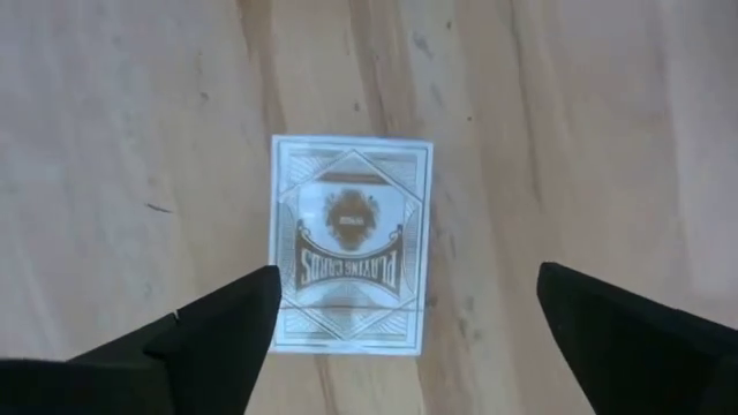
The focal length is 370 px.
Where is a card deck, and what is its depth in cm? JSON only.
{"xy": [349, 243], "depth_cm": 15.5}
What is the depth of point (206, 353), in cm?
6.9
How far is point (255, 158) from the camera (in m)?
0.168
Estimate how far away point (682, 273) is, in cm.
17.9
